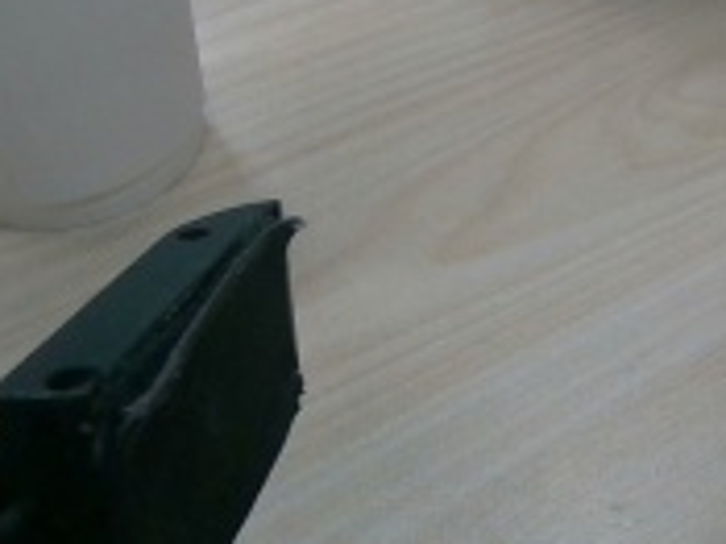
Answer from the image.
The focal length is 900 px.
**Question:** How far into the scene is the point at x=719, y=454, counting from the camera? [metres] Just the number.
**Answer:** 0.162

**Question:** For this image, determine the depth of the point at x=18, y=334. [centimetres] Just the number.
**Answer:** 20.2

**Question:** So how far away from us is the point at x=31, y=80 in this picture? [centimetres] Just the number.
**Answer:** 18.9

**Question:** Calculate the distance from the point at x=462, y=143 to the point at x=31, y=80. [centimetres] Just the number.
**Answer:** 9.6

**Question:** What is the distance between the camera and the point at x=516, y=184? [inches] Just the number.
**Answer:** 8.5

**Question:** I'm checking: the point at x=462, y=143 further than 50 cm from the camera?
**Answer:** No.

